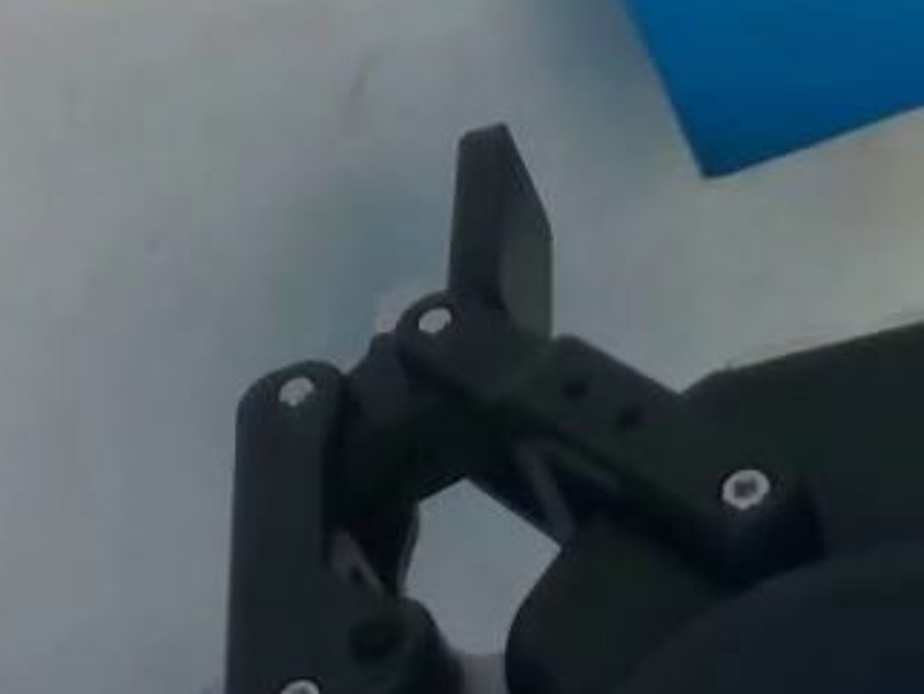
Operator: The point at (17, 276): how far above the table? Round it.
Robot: approximately 0 centimeters
